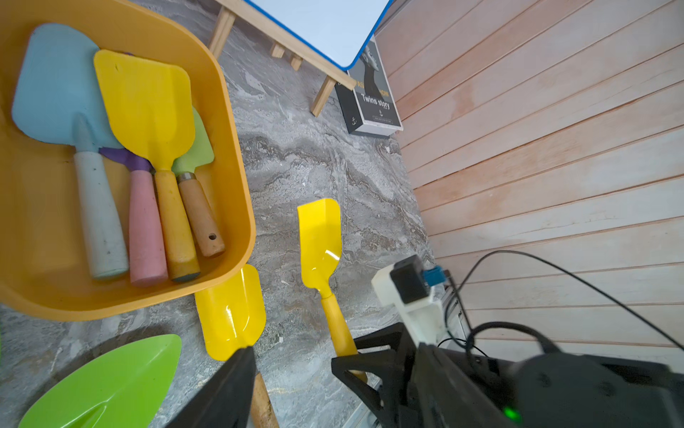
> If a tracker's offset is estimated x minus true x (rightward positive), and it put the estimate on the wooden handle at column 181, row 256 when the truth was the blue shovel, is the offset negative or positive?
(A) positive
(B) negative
(A) positive
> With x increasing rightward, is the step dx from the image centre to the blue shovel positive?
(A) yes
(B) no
(B) no
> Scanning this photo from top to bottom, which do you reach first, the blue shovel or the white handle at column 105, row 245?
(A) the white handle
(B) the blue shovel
(B) the blue shovel
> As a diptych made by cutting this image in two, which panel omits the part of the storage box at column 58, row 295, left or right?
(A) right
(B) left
(A) right
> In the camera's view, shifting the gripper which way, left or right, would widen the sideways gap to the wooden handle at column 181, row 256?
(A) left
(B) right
(B) right
